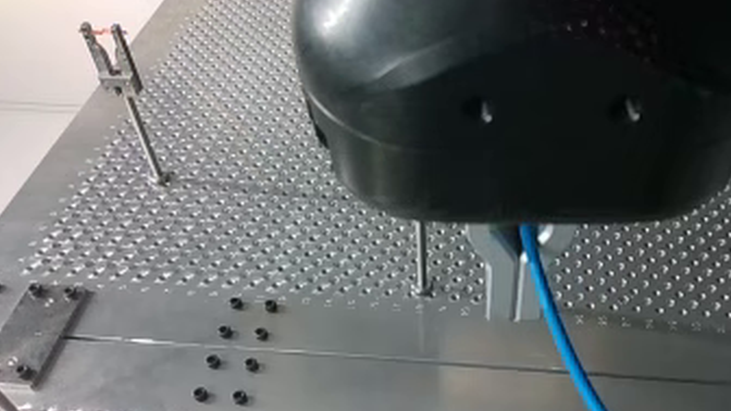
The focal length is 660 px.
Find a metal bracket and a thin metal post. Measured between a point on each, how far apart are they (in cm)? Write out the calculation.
Metal bracket: pixel (42, 318), depth ≈ 55.3 cm
Thin metal post: pixel (423, 285), depth ≈ 59.1 cm
Offset across the image ≈ 31.6 cm
Depth offset = 59.1 − 55.3 = 3.8 cm
Straight-line distance = √(offset across the image² + depth offset²) = √(31.6² + 3.8²) = 31.8 cm
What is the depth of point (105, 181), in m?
0.673
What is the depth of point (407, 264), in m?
0.615
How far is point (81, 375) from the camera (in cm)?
52.3
